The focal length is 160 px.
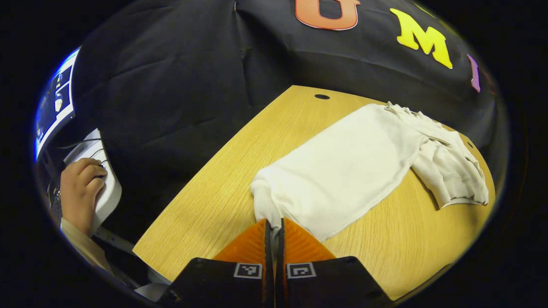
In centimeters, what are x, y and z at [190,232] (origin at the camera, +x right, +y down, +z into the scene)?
(-9.6, 10.1, 14.1)

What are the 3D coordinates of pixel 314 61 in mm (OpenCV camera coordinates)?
(176, -460, 568)

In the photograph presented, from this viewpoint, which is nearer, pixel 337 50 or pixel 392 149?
pixel 392 149

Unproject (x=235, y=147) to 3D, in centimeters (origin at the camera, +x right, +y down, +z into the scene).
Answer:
(-6.6, -1.2, 26.5)

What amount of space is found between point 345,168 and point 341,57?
0.603 meters

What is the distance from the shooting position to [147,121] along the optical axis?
0.466 metres

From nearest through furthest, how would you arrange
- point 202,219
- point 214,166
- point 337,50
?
point 202,219, point 214,166, point 337,50

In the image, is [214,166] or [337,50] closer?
[214,166]

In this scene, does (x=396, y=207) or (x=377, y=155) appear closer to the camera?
(x=396, y=207)

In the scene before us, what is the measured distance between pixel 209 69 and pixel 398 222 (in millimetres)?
781

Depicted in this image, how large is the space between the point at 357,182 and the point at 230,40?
77.1 cm

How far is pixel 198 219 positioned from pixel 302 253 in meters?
0.131

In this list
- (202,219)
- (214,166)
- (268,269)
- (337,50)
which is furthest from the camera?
(337,50)

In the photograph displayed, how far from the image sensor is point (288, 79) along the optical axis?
2.227 ft

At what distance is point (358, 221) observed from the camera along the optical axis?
15.4 centimetres

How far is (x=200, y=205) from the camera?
173 millimetres

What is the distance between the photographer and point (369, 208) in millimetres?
163

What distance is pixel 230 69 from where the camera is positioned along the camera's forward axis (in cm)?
60.6

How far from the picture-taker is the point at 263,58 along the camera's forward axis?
0.624 meters

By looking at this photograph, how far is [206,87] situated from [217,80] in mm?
63

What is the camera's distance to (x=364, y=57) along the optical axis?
1.534ft

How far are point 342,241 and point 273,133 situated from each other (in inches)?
9.40

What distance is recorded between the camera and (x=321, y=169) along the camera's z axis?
21.6cm
